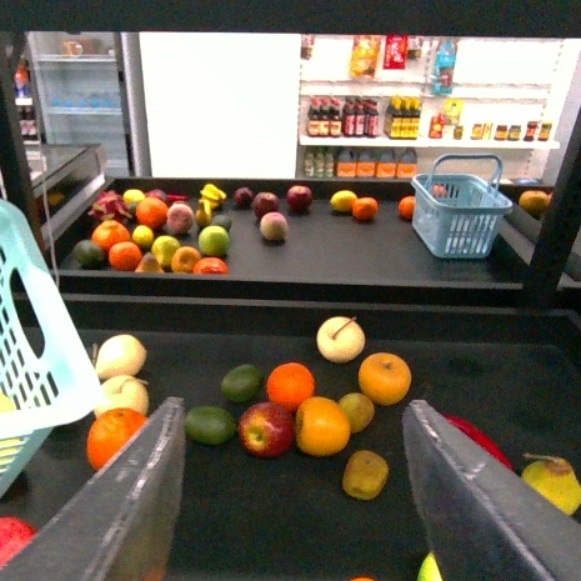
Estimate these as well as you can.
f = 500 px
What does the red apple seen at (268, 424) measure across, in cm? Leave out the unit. 7.9
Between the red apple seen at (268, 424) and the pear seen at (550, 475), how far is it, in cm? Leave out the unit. 36.7
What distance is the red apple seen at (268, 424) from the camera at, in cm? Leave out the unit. 70.7
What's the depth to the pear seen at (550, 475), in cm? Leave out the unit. 62.4
